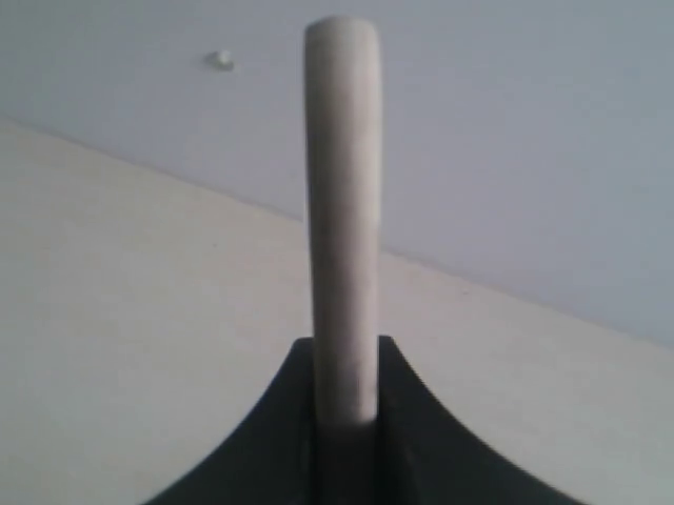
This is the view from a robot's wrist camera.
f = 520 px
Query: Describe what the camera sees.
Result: A smooth, pale, rod-like object stands upright in the middle of the view, with dark gripper parts at the bottom. Behind it is a plain cream-coloured area below a bluish-grey one, with a slanted edge between them. There is a small pale spot near the top left.
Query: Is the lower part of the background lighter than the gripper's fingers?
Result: Yes, it is.
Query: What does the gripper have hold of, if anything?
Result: It seems to be holding a pale, rod-like object with a rounded end.
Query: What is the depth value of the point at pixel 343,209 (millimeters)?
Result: Estimated at 74 millimeters.
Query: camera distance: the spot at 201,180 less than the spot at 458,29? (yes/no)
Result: No
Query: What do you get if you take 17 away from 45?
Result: 28
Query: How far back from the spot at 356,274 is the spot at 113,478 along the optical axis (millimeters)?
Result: 205 millimeters, approximately.
